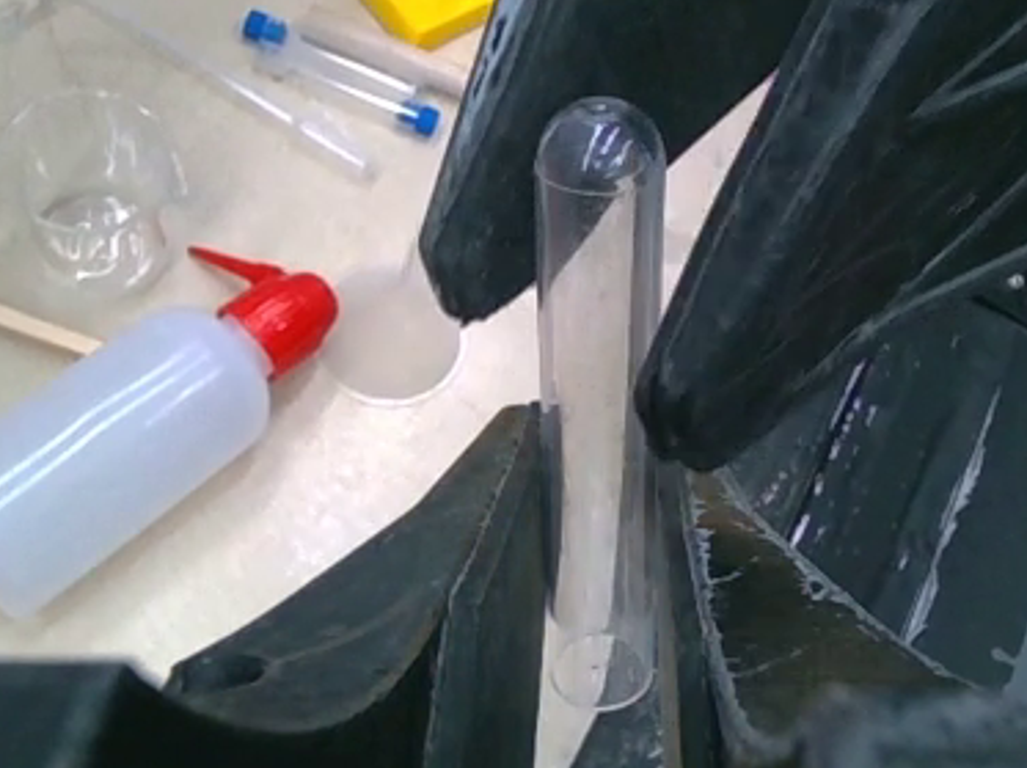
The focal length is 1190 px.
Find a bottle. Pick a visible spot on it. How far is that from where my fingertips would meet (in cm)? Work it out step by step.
Where the fingertips would meet: pixel (603, 428), depth ≈ 14.8 cm
Bottle: pixel (100, 452), depth ≈ 38.3 cm
Forward = object depth − fingertip depth = 38.3 − 14.8 = 23.5 cm
Right of the fingertips ≈ -17.5 cm
Down from the fingertips ≈ 4.7 cm
Total distance = √(forward² + right² + down²) = √(23.5² + (-17.5)² + 4.7²) = 29.7 cm
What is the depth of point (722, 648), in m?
0.07
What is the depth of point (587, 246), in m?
0.12
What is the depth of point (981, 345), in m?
0.58
